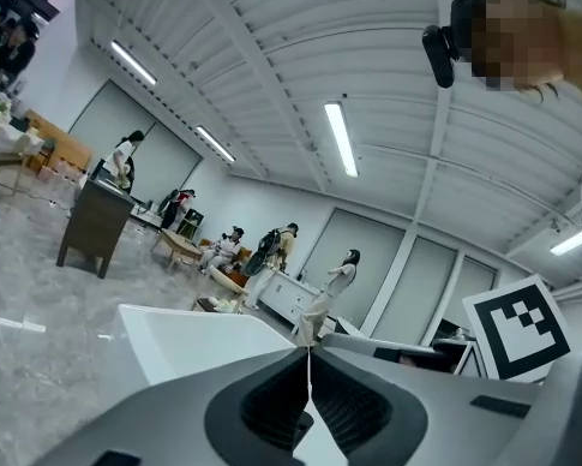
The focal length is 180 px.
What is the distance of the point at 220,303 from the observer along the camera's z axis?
3.982ft

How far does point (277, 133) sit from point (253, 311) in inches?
126.62

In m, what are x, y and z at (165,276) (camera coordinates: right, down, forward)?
(-1.725, 0.546, 2.176)

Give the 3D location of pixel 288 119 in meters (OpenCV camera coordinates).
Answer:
(-0.055, -1.638, 2.454)

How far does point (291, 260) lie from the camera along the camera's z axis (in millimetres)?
3770

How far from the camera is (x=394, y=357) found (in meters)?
0.101

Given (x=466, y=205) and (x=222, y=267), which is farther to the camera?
(x=222, y=267)

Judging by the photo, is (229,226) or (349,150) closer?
(349,150)

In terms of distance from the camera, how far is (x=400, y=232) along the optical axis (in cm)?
309.3

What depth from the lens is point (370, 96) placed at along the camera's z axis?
1.679m

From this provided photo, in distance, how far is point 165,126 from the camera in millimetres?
4115

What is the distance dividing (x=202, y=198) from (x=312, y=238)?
3678 mm

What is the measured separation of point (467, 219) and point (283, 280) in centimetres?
328.7

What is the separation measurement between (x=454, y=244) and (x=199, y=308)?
148.27 inches

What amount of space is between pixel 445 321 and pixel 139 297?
13.445 feet

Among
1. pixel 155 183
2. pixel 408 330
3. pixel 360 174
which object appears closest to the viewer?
pixel 408 330

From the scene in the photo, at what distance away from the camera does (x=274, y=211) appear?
4469 mm

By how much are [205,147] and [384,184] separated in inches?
192.39

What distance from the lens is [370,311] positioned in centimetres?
269.6

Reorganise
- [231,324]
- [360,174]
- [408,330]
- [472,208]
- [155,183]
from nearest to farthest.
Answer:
[231,324] < [472,208] < [408,330] < [360,174] < [155,183]

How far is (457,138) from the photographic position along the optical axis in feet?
4.645

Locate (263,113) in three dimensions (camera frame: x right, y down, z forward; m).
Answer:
(-0.492, -2.055, 2.892)
